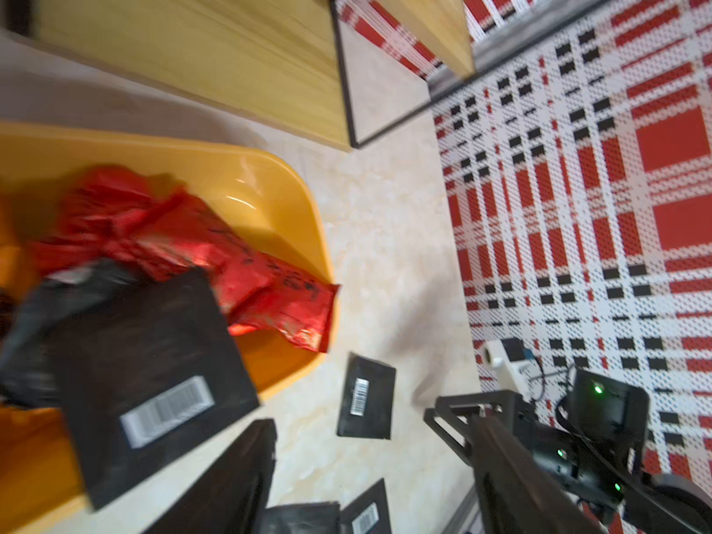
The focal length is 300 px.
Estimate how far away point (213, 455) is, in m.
0.23
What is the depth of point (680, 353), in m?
0.45
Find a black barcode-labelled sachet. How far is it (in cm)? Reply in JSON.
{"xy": [185, 399], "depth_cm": 17.4}
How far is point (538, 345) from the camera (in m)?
0.58
